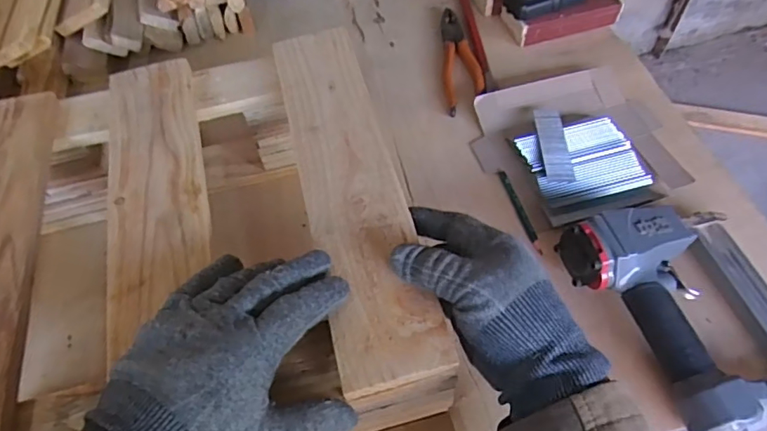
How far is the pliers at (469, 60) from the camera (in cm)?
66.6
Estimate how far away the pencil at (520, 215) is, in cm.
53.2
